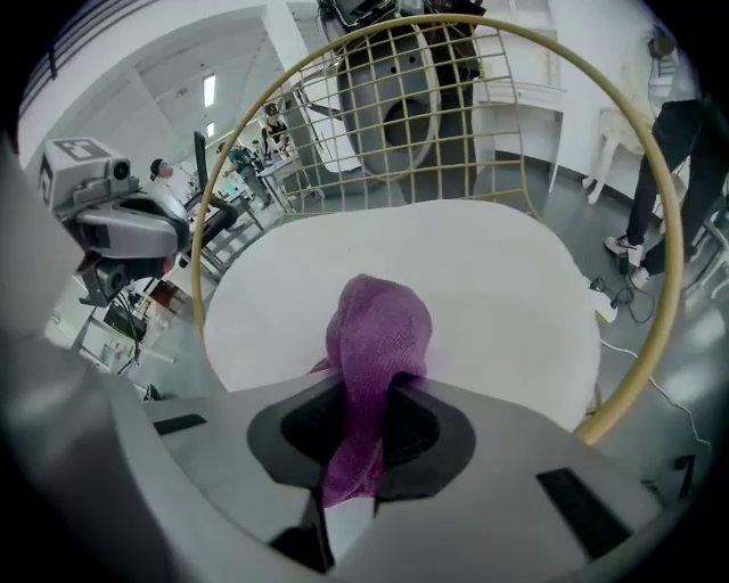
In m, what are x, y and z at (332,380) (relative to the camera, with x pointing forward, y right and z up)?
(0.083, -0.017, -0.049)

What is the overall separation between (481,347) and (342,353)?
3.60 inches

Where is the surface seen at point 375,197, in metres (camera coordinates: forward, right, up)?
(1.349, 0.083, 0.743)

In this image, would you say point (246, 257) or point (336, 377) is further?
point (246, 257)

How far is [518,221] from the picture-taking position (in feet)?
0.45

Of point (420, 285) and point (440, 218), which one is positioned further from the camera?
point (440, 218)

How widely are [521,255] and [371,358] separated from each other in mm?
150

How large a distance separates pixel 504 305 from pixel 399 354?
90mm

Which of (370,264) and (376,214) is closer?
(370,264)

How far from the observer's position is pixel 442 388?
0.07 meters

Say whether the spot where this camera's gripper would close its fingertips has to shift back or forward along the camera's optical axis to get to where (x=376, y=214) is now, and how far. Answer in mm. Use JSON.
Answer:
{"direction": "forward", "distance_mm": 138}

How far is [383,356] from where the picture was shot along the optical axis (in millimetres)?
85

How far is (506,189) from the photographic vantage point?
3.104 feet

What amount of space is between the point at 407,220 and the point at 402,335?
0.17 m

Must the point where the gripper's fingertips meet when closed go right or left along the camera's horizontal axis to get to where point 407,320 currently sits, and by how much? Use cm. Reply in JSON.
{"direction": "right", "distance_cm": 3.1}

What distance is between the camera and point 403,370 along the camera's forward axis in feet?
0.28

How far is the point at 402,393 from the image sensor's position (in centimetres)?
7.3

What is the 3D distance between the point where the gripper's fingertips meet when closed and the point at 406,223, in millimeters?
175

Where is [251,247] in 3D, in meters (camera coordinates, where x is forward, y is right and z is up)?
(0.249, -0.186, 0.063)

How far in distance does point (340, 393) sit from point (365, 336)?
3.3 cm

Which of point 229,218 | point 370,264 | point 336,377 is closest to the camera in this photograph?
point 336,377

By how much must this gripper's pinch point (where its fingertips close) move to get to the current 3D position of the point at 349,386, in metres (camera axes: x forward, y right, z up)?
(-0.024, -0.001, 0.001)

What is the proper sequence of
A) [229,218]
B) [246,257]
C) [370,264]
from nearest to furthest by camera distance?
[370,264] → [246,257] → [229,218]

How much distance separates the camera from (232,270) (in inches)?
8.78

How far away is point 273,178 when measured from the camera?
1.68 meters

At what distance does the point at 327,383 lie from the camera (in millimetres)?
80
